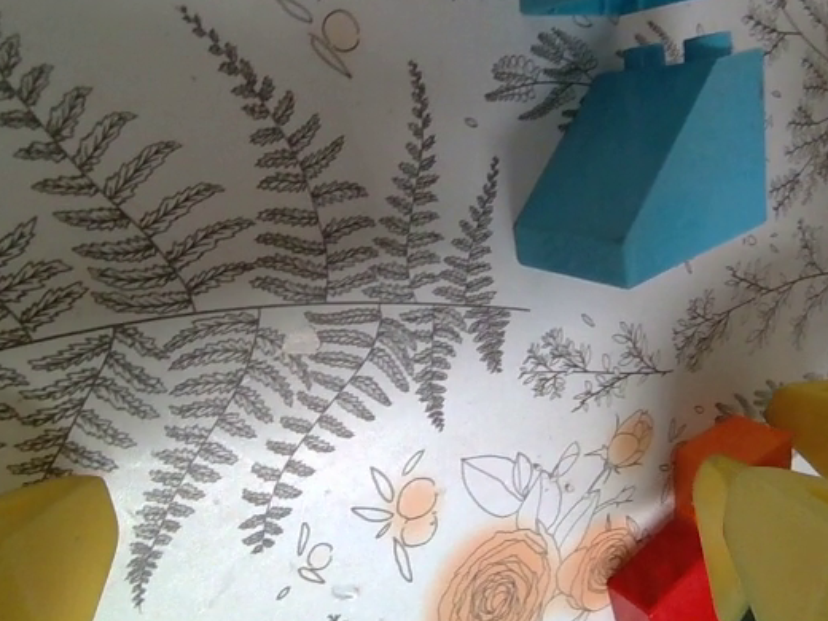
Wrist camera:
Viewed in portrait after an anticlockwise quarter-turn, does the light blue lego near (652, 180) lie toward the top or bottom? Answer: Top
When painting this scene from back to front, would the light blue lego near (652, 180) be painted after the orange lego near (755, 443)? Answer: Yes
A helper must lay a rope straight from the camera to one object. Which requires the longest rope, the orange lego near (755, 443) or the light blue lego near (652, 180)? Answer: The orange lego
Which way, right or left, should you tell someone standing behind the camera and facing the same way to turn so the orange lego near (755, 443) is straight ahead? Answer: Right
